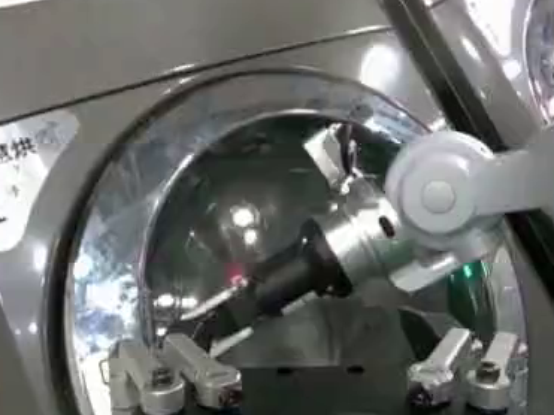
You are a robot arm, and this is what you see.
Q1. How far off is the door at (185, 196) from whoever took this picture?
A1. 21.9 inches

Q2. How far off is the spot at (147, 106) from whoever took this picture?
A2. 22.1 inches

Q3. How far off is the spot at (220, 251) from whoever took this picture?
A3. 22.2 inches

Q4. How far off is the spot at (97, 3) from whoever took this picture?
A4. 23.4 inches

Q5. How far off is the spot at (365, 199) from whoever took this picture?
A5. 15.3 inches

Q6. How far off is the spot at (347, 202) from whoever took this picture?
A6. 15.3 inches

